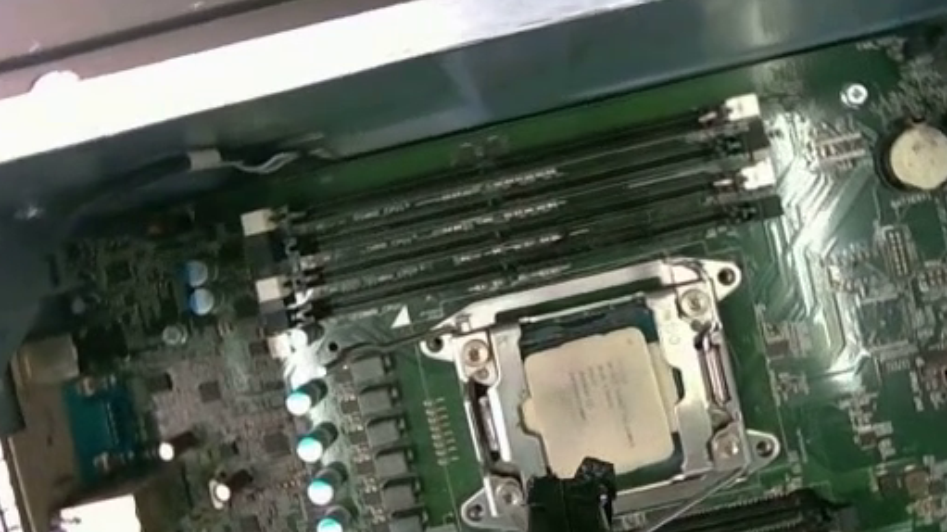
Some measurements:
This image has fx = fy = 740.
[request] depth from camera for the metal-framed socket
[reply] Around 0.228 meters.
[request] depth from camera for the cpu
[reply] Around 0.226 meters.
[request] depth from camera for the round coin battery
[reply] Around 0.226 meters.
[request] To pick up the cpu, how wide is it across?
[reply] Around 0.047 meters.
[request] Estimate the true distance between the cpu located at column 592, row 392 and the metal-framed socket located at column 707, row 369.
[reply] Around 0.037 meters.
